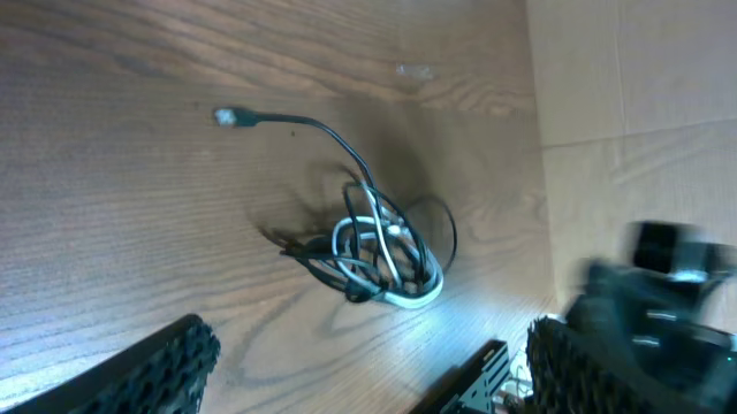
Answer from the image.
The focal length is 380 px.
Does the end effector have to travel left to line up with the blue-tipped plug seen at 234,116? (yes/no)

yes

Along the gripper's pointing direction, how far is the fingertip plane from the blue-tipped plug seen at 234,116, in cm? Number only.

22.8

